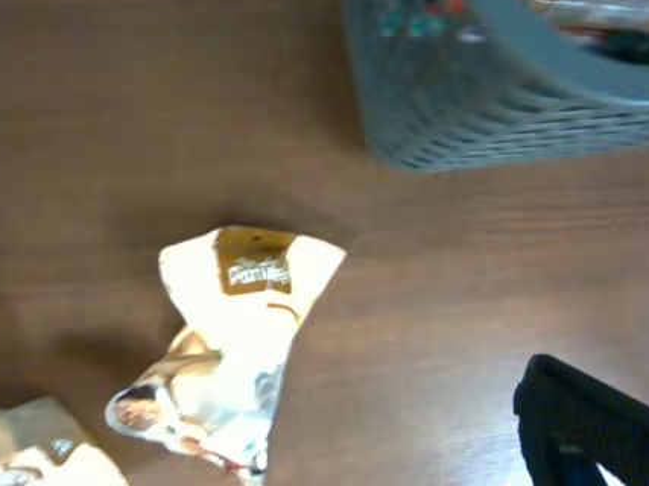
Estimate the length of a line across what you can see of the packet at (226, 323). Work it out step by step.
True size ~ 17.6 cm
Edges: (180, 453), (261, 229)
Size in pixels = sqrt((261 - 180)**2 + (453 - 229)**2) = 238 px
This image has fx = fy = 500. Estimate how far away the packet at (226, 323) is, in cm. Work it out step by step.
Distance = focal length * true size / size in pixels = 500 * 17.6 / 238 = 37.0 cm
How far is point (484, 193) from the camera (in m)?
0.47
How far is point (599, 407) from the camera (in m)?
0.07
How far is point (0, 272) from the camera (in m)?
0.41
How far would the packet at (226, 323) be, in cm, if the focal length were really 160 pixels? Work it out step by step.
Distance = focal length * true size / size in pixels = 160 * 17.6 / 238 = 11.8 cm
